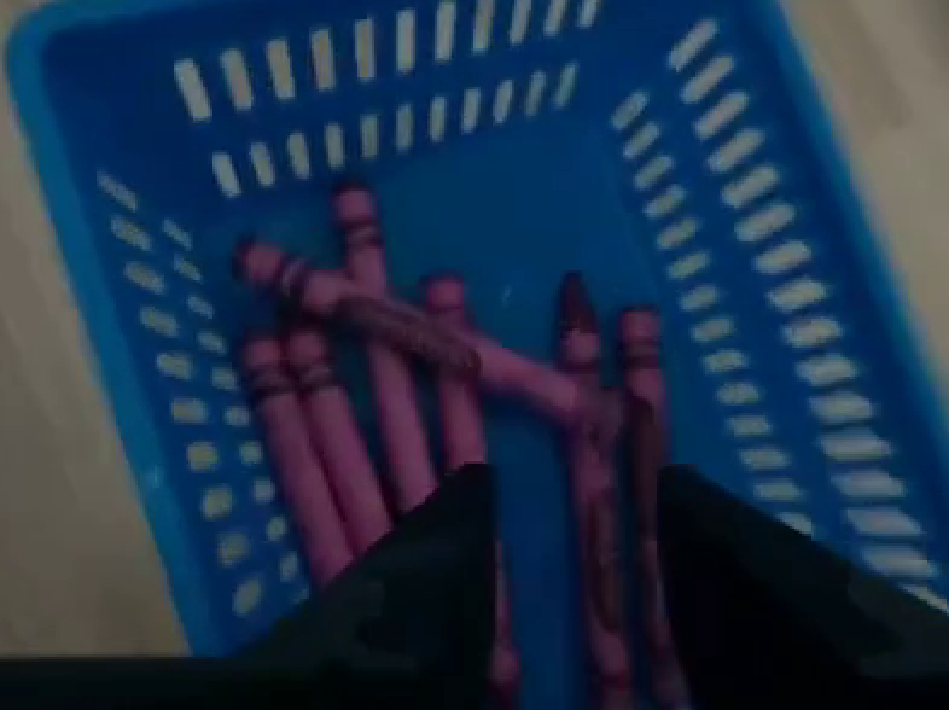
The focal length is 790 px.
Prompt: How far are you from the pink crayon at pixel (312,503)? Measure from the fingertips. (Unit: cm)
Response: 5.9cm

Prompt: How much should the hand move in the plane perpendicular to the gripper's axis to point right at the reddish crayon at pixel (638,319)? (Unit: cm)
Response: right 1.7cm, up 0.6cm

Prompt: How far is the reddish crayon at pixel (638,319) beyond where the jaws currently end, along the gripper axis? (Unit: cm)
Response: 6.3cm

